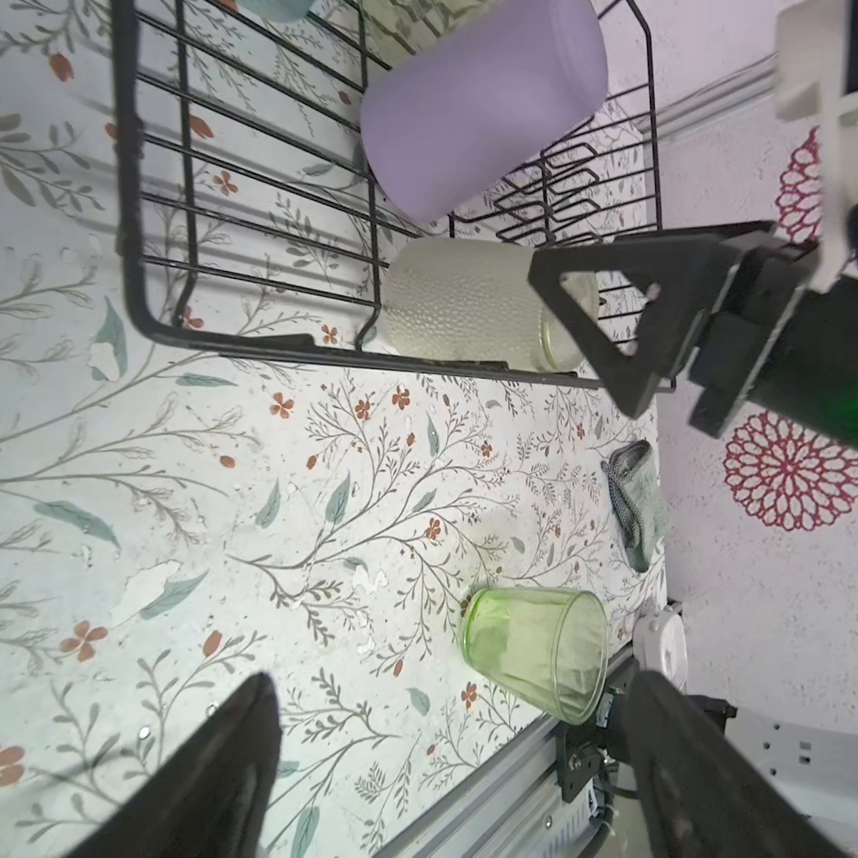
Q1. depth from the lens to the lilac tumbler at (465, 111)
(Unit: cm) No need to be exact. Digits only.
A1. 26

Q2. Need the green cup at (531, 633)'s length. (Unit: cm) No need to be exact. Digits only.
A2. 11

